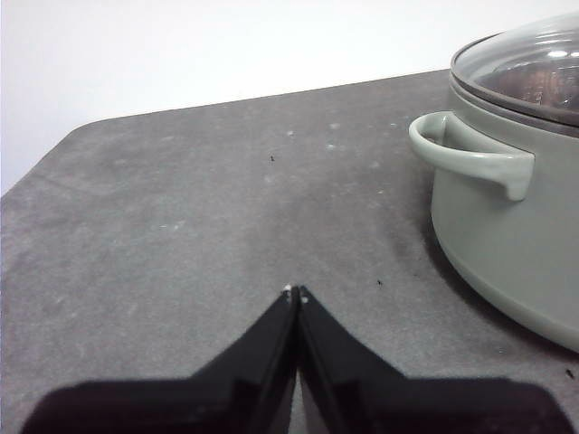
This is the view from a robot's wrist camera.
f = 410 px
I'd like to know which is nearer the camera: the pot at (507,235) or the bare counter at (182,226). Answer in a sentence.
For the pot at (507,235) versus the bare counter at (182,226), closer to the camera is the pot.

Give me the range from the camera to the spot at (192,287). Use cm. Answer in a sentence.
From the viewpoint of this photo, the spot at (192,287) is 32.6 centimeters away.

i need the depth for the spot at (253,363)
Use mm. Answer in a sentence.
The spot at (253,363) lies at roughly 84 millimeters from the camera.

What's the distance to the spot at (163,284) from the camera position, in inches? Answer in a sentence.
The spot at (163,284) sits 13.2 inches from the camera.

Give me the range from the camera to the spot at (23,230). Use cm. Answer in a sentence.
In camera coordinates, the spot at (23,230) has a depth of 44.2 centimeters.

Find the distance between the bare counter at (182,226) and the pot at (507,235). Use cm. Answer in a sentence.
Taking depth into account, the bare counter at (182,226) and the pot at (507,235) are 29.3 centimeters apart.

